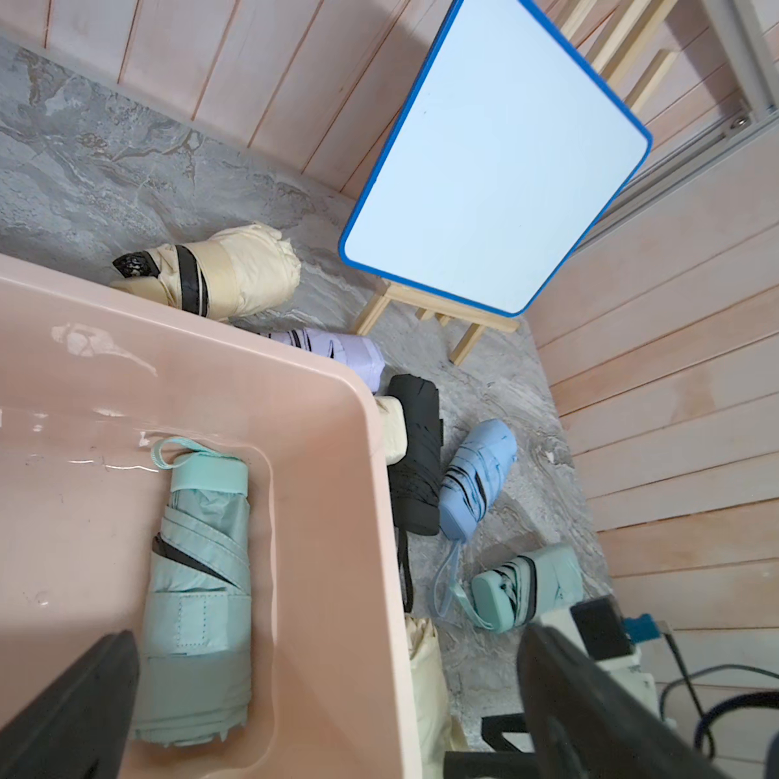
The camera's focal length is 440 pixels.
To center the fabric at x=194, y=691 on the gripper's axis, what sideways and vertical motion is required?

You'd move 2.9 in to the left and 6.0 in down.

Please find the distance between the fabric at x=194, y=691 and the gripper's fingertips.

Looks like 7.4 in.

